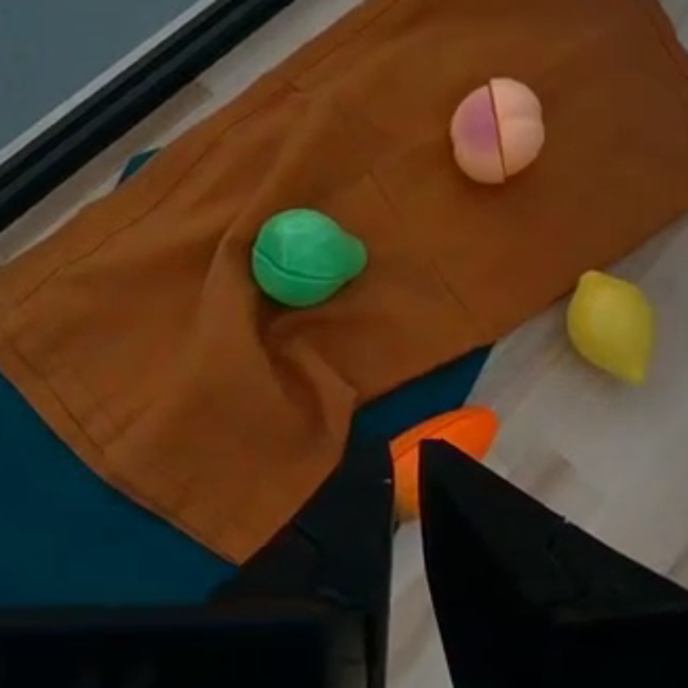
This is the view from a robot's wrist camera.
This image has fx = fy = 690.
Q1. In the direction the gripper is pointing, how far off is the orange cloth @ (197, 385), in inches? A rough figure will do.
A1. 9

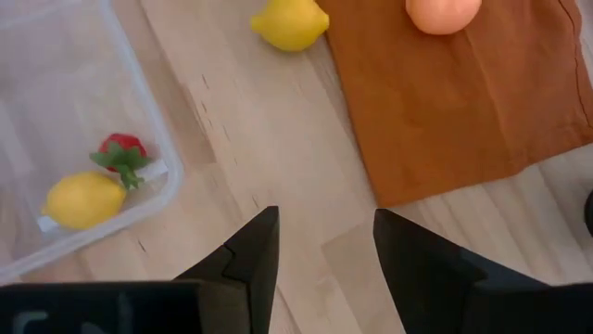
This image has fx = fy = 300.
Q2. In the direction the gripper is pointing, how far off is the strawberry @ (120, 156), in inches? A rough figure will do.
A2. 5

